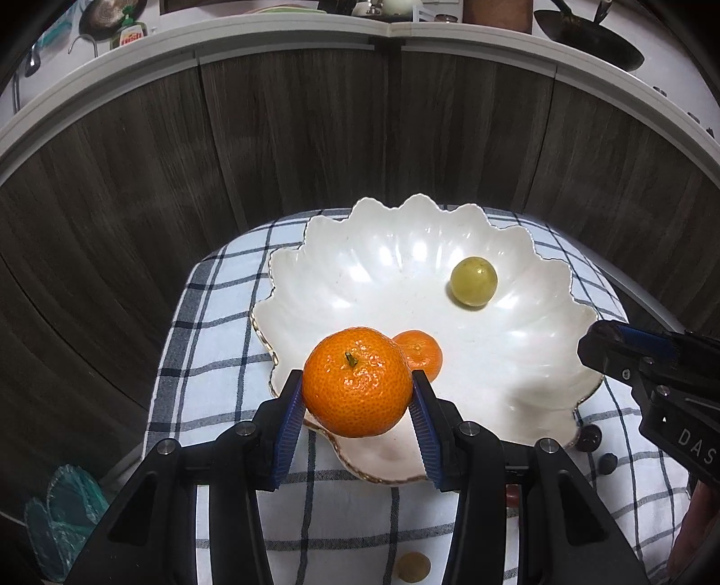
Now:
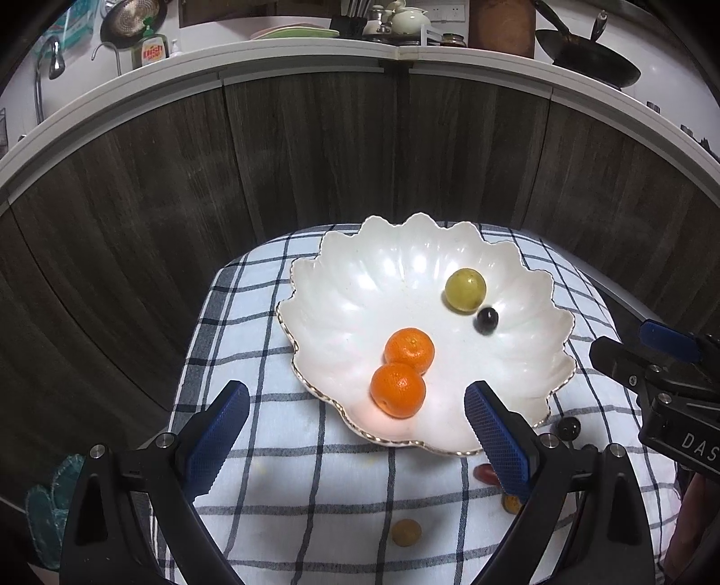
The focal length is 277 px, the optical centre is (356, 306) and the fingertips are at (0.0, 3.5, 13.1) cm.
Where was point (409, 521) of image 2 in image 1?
[416, 554]
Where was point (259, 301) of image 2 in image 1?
[238, 299]
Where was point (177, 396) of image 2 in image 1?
[150, 413]
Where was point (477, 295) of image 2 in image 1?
[487, 288]
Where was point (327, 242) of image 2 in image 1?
[312, 228]
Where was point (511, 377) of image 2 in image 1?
[528, 382]
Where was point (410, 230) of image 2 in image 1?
[407, 213]
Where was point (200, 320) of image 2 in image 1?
[174, 323]
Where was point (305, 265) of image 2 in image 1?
[286, 257]
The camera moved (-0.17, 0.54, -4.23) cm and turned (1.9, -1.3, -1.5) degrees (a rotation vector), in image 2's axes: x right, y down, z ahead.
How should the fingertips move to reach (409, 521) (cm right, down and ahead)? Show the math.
In image 1: (416, 554)
Lens distortion: too large to triangulate
Estimated depth ≈ 15.2 cm
Right of the camera ≈ 3.8 cm
Down from the camera ≈ 15.4 cm
Offset = (right, down, depth) - fingertips = (3.8, 15.4, 15.2) - (0.0, 3.5, 13.1) = (3.8, 11.9, 2.1) cm
Between the fingers? no
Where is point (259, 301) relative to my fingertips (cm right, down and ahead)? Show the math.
In image 1: (238, 299)
Lens distortion: too large to triangulate
Estimated depth ≈ 32.2 cm
Right of the camera ≈ -11.8 cm
Down from the camera ≈ -0.6 cm
Offset = (right, down, depth) - fingertips = (-11.8, -0.6, 32.2) - (0.0, 3.5, 13.1) = (-11.8, -4.1, 19.1) cm
Between the fingers? no
